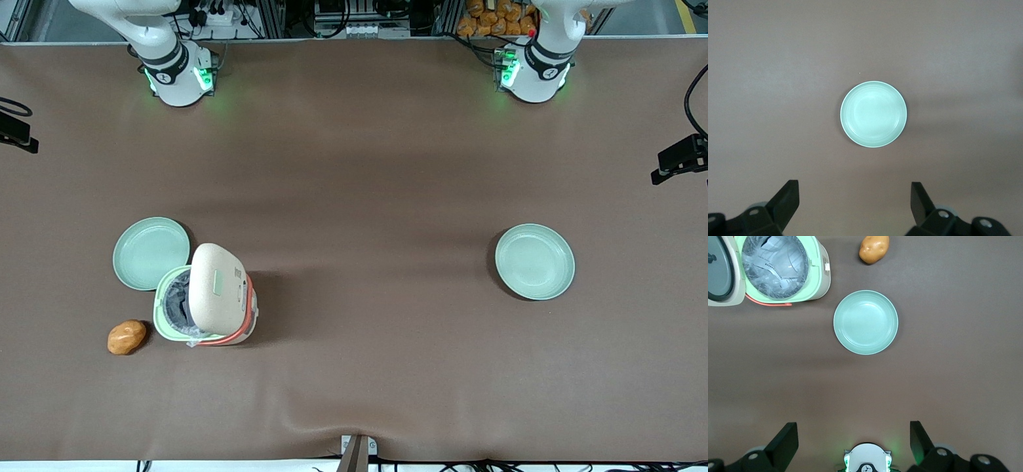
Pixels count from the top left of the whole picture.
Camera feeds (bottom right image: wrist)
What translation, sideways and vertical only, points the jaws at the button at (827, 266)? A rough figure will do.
left: 92 mm and up: 229 mm
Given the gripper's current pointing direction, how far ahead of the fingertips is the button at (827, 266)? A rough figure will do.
346 mm
